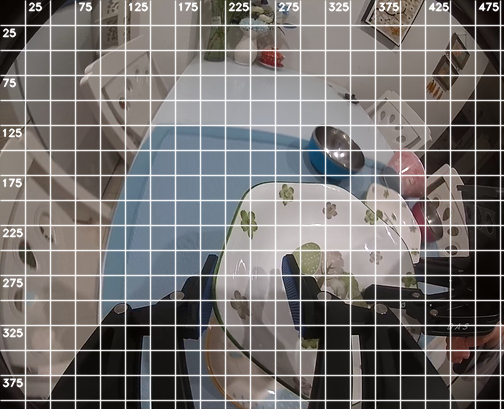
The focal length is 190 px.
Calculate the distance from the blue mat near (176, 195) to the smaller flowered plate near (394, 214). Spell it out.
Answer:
four hundred thirty-seven millimetres
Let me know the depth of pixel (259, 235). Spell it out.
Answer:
one hundred thirty-seven millimetres
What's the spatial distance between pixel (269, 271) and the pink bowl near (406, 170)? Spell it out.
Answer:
four hundred fifteen millimetres
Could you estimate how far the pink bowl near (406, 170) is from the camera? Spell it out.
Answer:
three hundred twenty-four millimetres
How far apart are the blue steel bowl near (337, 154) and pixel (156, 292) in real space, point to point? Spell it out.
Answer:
four hundred three millimetres
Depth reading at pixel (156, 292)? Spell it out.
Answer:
one hundred ninety millimetres
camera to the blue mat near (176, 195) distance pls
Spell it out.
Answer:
two hundred sixty millimetres
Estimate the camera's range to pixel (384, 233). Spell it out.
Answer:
one hundred sixty-seven millimetres
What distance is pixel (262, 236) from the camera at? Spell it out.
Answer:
one hundred thirty-nine millimetres
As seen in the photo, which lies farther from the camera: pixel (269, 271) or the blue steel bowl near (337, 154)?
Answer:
the blue steel bowl near (337, 154)
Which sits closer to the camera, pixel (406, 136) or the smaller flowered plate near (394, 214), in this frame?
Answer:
the smaller flowered plate near (394, 214)
